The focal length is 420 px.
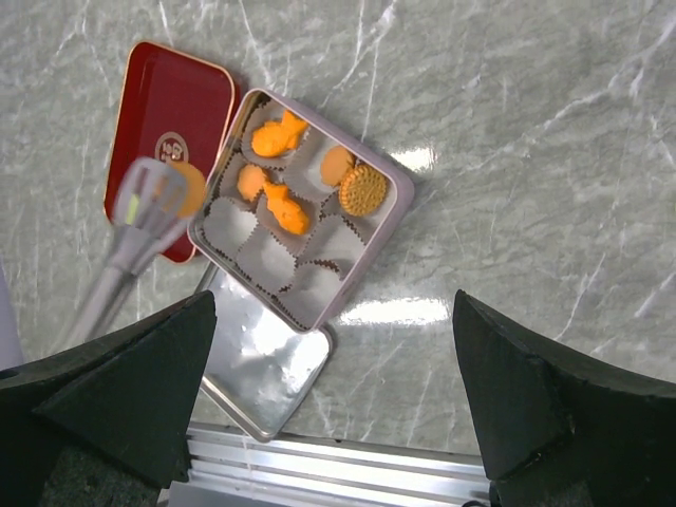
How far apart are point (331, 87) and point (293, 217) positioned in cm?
13.7

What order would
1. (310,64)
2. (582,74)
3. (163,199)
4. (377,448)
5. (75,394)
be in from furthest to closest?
1. (377,448)
2. (310,64)
3. (582,74)
4. (163,199)
5. (75,394)

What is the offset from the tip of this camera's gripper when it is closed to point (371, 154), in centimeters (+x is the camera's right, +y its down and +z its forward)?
(3.0, -10.8, 23.9)

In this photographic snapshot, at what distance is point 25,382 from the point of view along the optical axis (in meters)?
0.068

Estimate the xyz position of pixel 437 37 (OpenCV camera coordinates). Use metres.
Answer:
(0.083, -0.192, 0.371)

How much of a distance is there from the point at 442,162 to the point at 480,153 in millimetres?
34

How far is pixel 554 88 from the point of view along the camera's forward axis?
0.340 m

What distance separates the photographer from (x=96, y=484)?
0.269 feet

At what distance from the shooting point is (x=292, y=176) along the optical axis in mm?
418

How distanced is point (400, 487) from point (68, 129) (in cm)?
64.7

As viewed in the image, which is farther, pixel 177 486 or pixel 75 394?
pixel 177 486

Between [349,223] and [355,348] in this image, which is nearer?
[349,223]

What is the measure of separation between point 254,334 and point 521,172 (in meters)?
0.345

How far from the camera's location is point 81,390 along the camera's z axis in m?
0.076

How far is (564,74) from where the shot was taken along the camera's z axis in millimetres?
335

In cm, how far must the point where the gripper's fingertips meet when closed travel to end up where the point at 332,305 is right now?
25.6

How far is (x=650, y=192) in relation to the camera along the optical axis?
1.061 ft

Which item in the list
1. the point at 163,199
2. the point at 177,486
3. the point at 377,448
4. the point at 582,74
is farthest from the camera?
the point at 177,486

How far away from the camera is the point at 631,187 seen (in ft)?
1.077

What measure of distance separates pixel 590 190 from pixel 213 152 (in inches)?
15.38

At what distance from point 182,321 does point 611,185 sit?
34.6 cm

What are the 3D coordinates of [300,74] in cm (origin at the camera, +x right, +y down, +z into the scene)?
(-4.6, -18.4, 43.0)

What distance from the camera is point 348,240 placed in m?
0.416

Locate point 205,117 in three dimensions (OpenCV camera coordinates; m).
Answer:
(-0.163, -0.156, 0.484)

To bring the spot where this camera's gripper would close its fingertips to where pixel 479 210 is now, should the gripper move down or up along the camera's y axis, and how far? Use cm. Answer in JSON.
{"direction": "up", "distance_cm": 5.5}

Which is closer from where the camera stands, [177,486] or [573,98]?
[573,98]

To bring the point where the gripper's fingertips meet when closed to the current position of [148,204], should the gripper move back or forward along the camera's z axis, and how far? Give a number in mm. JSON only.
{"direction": "forward", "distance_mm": 156}
